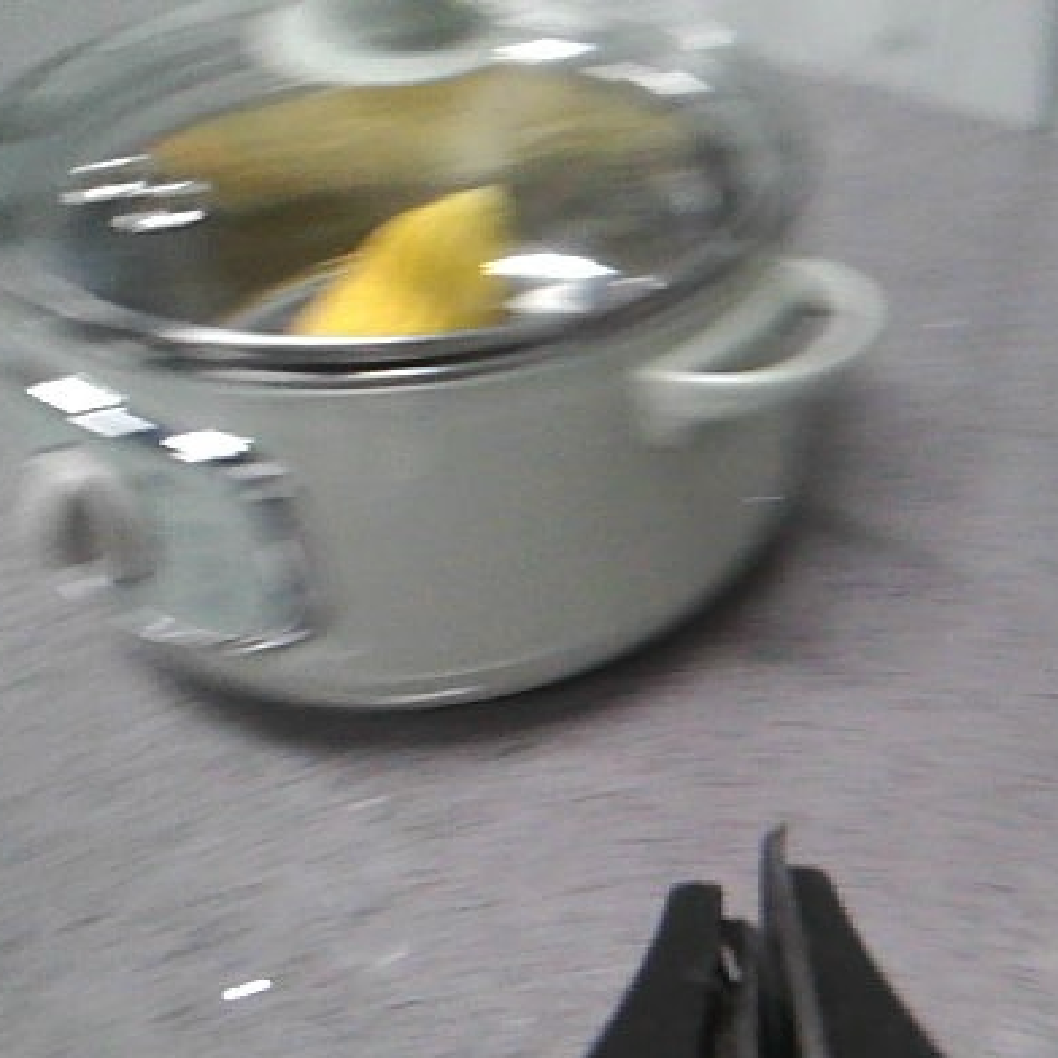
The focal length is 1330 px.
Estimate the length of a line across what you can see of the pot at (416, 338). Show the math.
Physical span ≈ 22.2 cm
Opposite edges: (22, 412), (820, 259)
Span in the image = √((820 − 22)² + (412 − 259)²) = 813 px
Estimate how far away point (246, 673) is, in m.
0.389
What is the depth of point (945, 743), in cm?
41.4
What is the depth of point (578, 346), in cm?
33.1
